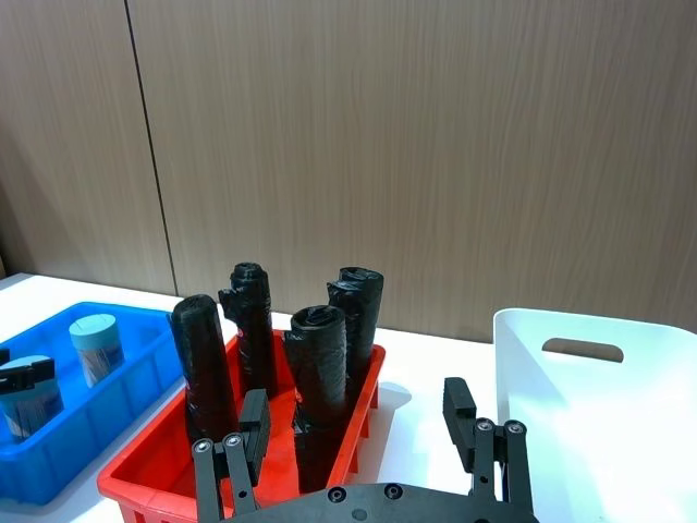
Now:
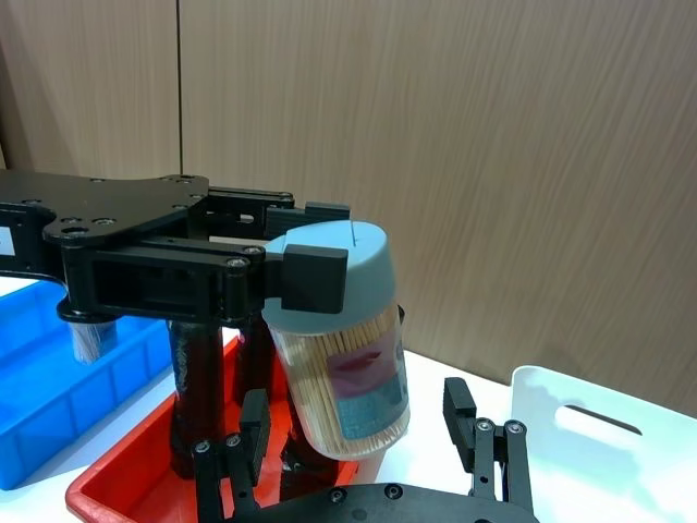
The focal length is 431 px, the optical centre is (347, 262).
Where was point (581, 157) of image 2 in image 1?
[516, 117]
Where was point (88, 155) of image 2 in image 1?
[73, 206]
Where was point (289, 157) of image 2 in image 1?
[259, 170]
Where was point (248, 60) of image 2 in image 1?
[207, 90]
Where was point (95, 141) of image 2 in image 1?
[78, 192]
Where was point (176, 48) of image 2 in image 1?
[141, 91]
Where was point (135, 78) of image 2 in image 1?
[107, 126]
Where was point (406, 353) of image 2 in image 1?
[399, 333]
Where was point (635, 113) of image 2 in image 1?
[553, 70]
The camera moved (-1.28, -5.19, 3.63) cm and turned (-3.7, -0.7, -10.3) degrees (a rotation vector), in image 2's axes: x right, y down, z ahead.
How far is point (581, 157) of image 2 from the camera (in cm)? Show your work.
In image 1: (516, 117)
Lens distortion: small
With the camera's turn undone = (516, 117) rotated by (3.7, 0.7, 10.3) degrees = (552, 119)
Shift in y = 119 - 157 = -38 px
Pixels from centre = 119 - 262 = -143 px
Depth = (focal length · move down - pixels from centre · move ahead) / shift = (431 · (-5.19) - (-143) · 3.63) / (-38) = (-2236.89 - (-519.09)) / (-38) = -1717.8 / (-38) = 45.2 cm
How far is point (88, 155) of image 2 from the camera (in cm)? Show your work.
In image 1: (73, 206)
Lens distortion: small
With the camera's turn undone = (73, 206) rotated by (3.7, 0.7, 10.3) degrees = (93, 130)
Shift in y = 130 - 155 = -25 px
Pixels from centre = 130 - 262 = -132 px
Depth = (focal length · move down - pixels from centre · move ahead) / shift = (431 · (-5.19) - (-132) · 3.63) / (-25) = (-2236.89 - (-479.16)) / (-25) = -1757.73 / (-25) = 70.3 cm
